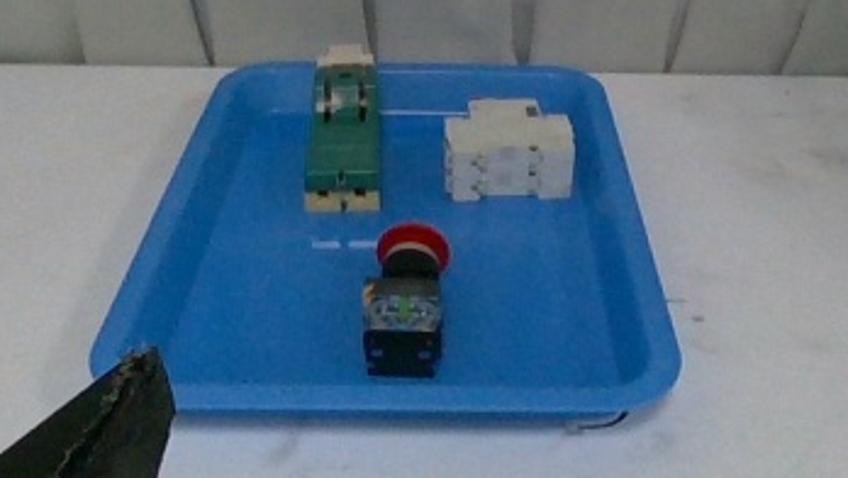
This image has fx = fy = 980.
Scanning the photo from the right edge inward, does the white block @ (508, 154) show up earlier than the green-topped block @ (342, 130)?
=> yes
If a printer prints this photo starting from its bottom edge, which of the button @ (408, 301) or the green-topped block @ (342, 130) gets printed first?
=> the button
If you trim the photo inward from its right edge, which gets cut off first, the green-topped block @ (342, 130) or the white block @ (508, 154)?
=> the white block
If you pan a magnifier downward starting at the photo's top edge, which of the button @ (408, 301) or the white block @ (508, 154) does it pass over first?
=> the white block
